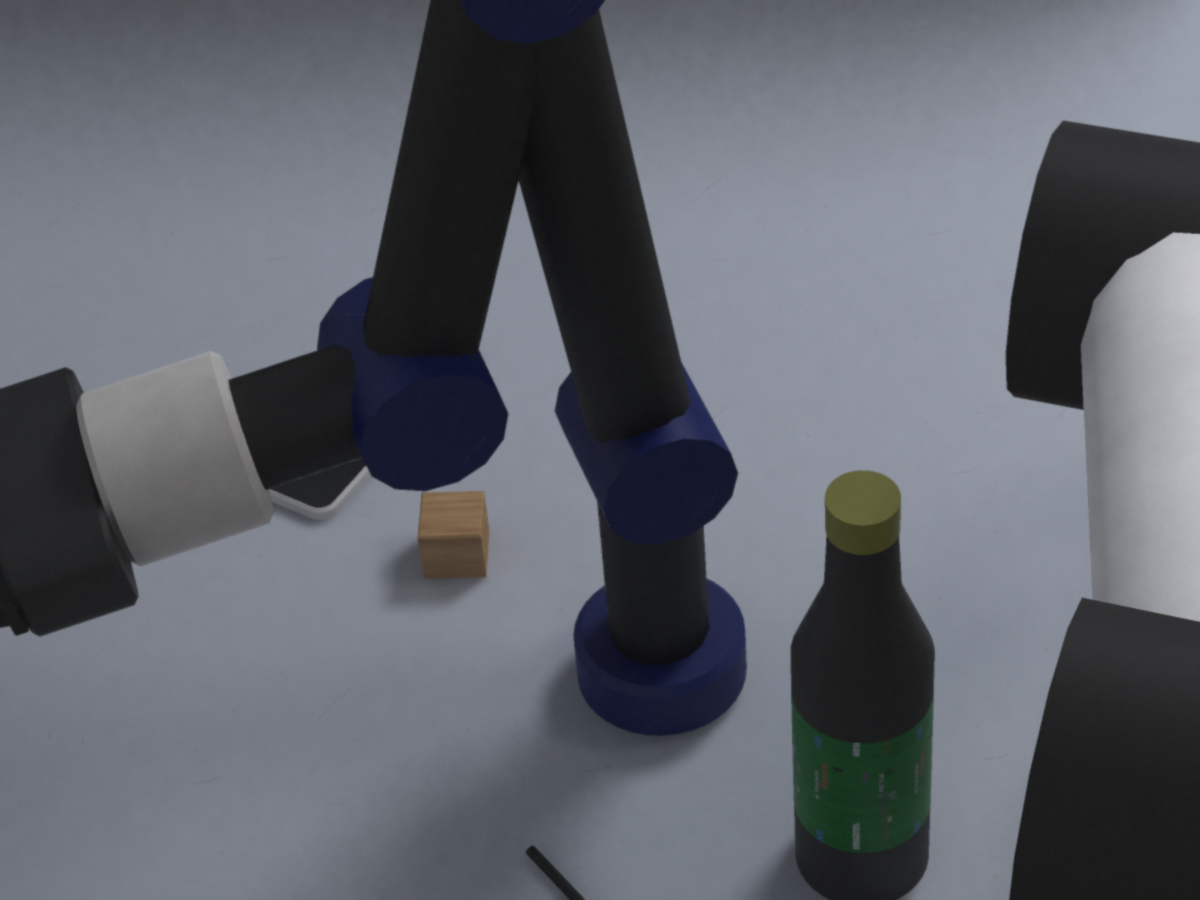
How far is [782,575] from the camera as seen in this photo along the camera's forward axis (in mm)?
1423

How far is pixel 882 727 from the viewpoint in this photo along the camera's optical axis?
119.4 centimetres

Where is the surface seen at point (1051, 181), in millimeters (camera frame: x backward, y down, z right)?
(-1070, -99, 167)

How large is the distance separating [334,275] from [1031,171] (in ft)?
1.293

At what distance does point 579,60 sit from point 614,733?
39.1cm

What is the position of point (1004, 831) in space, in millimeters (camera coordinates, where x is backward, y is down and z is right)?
(-1306, 172, 182)

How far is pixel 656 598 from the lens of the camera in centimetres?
130.9

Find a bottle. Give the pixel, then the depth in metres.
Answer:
[862,707], 1.184 metres

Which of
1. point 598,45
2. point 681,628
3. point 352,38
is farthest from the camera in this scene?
point 352,38

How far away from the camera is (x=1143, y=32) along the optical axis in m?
1.707

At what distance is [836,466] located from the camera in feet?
4.834

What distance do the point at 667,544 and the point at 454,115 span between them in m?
0.276

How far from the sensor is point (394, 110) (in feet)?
5.577

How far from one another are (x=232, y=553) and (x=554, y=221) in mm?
382

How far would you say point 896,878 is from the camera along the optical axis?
127.2 centimetres

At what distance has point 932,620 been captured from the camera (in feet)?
4.583

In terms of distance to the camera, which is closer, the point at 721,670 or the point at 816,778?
the point at 816,778

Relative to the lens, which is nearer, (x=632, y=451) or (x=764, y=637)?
(x=632, y=451)
